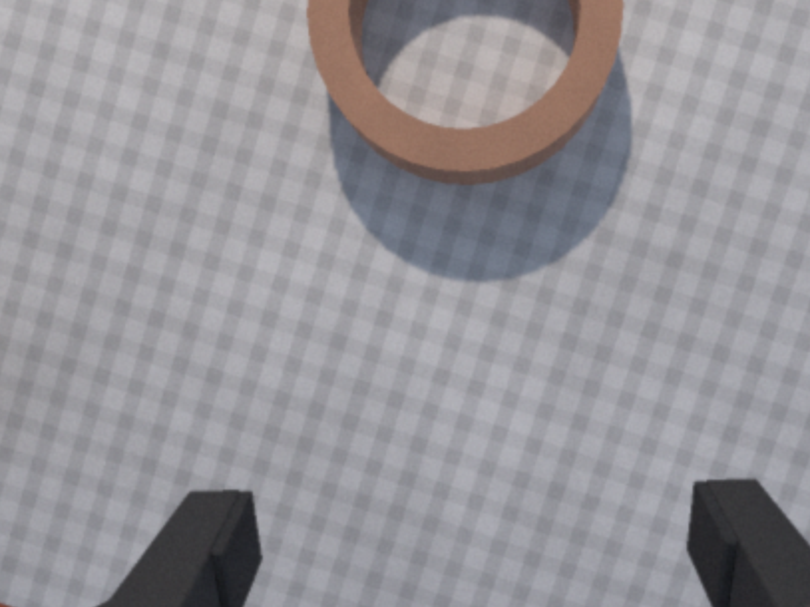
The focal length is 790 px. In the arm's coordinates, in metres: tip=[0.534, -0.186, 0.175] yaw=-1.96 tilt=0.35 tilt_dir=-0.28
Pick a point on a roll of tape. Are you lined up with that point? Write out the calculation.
Roll of tape: pixel (454, 150)
Spot straight below the gripper: (488, 426)
Gap right in the image ≈ -0.009 m
Gap up in the image ≈ 0.095 m
Image right, in the arm's axes = (cos(yaw), sin(yaw)) = (cos(-1.96), sin(-1.96)) = (-0.379, -0.925)
Image up, in the arm's axes = (-sin(yaw), cos(yaw)) = (0.925, -0.379)
Move = gap right · image right + gap up · image up = -0.009 · (-0.379, -0.925) + 0.095 · (0.925, -0.379) = (0.091, -0.028) m
Goal = tip + move = (0.534, -0.186) + (0.091, -0.028) = (0.625, -0.214) m
Length of the move = √(0.091² + (-0.028)²) = 0.095 m
Lined up (within 0.02 m)? 0.095 ≥ 0.02, so no
